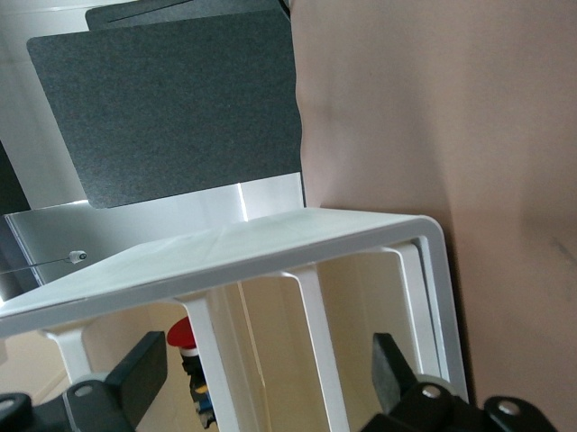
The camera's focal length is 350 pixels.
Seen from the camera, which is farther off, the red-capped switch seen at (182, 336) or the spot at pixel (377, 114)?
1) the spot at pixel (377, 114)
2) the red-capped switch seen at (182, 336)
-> 1
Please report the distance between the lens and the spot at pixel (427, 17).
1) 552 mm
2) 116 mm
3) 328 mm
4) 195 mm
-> 4
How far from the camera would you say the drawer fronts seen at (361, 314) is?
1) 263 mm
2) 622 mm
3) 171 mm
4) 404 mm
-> 1
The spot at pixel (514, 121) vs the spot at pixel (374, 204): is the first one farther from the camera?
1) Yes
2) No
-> 2
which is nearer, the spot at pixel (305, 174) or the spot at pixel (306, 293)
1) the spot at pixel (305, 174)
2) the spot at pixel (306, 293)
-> 2
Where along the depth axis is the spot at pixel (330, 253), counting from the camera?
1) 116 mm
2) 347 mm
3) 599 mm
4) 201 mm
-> 4
